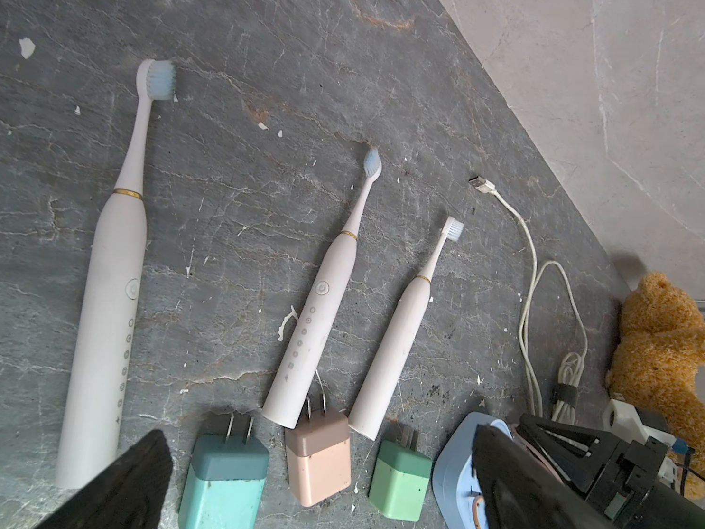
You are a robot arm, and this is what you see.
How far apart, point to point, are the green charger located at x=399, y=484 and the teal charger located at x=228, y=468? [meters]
0.138 m.
